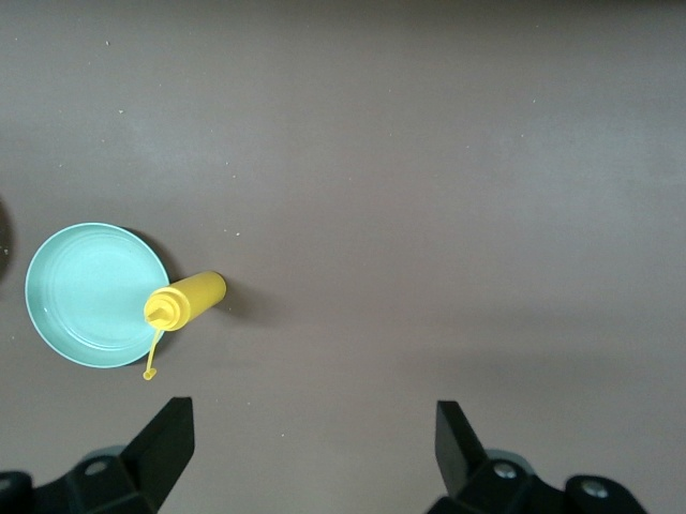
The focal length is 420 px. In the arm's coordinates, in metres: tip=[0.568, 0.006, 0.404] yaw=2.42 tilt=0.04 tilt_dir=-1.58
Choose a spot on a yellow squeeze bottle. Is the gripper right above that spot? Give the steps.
Yellow squeeze bottle: at (179, 302)
Spot straight below the gripper: (343, 278)
Offset right in the image ≈ -0.171 m
Offset up in the image ≈ -0.008 m
Image right, in the arm's axes = (cos(yaw), sin(yaw)) = (cos(2.42), sin(2.42)) = (-0.751, 0.661)
Image up, in the arm's axes = (-sin(yaw), cos(yaw)) = (-0.661, -0.751)
Move = offset right × image right + offset up × image up = -0.171 × (-0.751, 0.661) + (-0.008) × (-0.661, -0.751) = (0.134, -0.107) m
New position = tip + move = (0.568, 0.006) + (0.134, -0.107) = (0.702, -0.101) m
Distance to move = √(0.134² + (-0.107)²) = 0.171 m
Lined up (within 0.02 m)? 0.171 ≥ 0.02, so no
